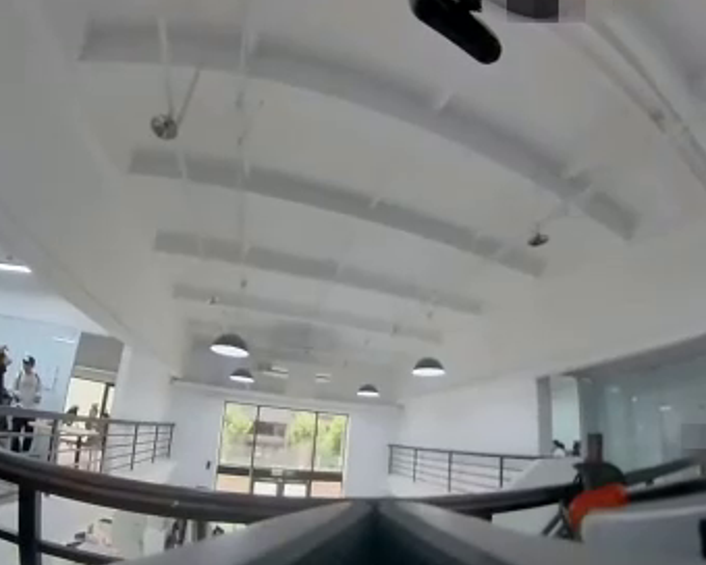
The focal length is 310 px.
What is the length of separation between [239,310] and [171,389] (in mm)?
2386

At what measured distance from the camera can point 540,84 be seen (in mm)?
2076

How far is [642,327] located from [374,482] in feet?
19.564

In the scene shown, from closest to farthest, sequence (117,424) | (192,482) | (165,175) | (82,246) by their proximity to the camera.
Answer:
(82,246) < (165,175) < (117,424) < (192,482)

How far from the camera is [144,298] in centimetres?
434.9

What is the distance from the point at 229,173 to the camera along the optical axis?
337.5cm

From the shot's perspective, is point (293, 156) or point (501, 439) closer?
point (293, 156)

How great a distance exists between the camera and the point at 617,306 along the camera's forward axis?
3.353 m

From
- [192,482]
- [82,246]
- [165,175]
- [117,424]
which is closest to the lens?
[82,246]

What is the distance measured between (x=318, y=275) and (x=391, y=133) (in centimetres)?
254.2

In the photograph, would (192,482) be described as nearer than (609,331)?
No

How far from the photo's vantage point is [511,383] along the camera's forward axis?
4647 millimetres

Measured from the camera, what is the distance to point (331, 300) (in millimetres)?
5632

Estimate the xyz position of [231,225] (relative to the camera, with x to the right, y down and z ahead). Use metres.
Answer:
(-1.634, -0.807, 4.179)

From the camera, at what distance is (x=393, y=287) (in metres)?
5.161

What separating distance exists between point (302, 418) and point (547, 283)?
5.498 metres

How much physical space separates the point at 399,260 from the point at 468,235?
1.082 meters

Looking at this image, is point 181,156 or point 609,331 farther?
point 609,331

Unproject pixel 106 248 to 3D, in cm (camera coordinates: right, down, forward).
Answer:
(-283.0, -50.8, 318.0)

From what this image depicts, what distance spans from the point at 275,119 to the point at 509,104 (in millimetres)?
2002

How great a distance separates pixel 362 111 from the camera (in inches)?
99.70

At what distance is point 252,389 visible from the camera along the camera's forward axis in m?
6.271

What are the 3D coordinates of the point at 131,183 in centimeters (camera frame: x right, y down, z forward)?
(-258.8, -126.1, 333.6)
